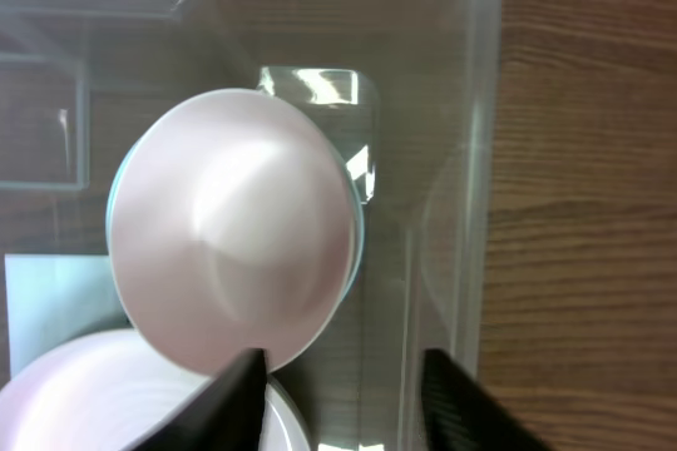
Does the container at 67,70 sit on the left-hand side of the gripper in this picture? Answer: yes
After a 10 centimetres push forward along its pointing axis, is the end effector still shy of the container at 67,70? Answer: yes
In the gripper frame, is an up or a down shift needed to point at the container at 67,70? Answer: up
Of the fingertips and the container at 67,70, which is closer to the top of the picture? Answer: the container at 67,70
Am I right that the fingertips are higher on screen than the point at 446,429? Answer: yes
